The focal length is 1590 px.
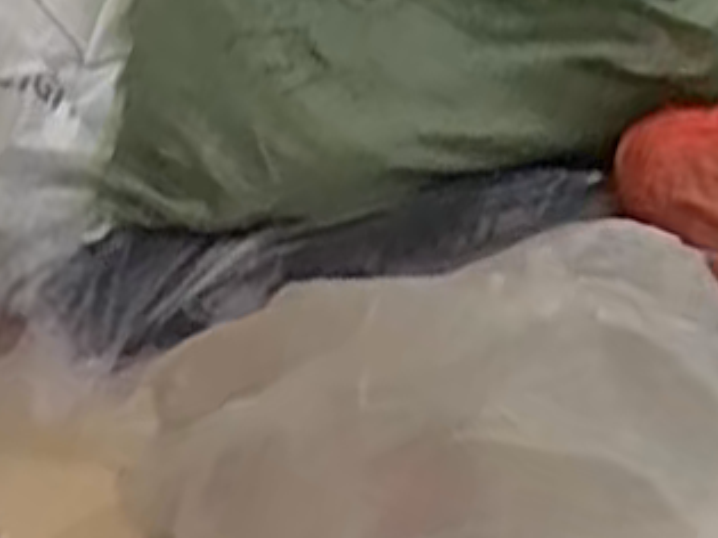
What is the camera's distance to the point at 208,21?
1326mm

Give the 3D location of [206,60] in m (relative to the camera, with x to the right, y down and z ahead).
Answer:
(-0.122, -0.169, 1.325)

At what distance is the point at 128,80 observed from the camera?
4.462ft

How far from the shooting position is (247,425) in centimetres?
93.0

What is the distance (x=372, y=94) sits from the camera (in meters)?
1.275

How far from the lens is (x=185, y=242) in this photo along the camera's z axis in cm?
128.6

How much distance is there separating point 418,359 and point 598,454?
121mm

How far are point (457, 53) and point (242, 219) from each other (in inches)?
8.57

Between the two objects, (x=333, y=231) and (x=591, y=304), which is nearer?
(x=591, y=304)

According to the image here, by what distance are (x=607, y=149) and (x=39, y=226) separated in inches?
17.91

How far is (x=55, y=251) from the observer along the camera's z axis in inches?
51.12

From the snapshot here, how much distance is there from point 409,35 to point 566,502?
0.598 metres

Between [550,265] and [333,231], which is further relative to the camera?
[333,231]

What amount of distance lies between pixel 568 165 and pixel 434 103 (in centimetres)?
11.8

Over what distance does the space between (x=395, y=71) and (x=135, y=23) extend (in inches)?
9.29

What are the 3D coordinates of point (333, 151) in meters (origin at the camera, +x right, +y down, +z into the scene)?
(-0.019, -0.093, 1.284)

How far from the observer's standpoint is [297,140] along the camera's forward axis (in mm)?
1282

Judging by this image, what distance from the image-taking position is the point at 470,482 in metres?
0.806

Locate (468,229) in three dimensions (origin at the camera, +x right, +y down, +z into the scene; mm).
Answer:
(86, -31, 1245)

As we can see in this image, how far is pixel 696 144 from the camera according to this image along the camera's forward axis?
1144 millimetres
